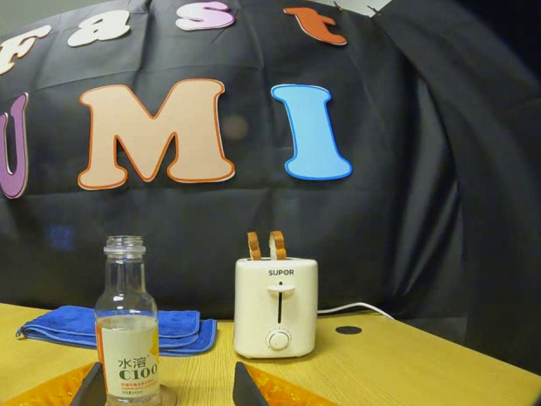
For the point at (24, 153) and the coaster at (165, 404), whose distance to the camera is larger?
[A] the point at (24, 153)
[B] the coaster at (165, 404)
[A]
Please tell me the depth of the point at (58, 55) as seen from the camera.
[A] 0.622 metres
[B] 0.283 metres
[A]
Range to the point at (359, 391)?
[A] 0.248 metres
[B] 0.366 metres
[A]
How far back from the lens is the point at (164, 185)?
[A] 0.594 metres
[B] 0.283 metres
[A]
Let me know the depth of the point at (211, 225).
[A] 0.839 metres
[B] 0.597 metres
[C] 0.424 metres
[B]
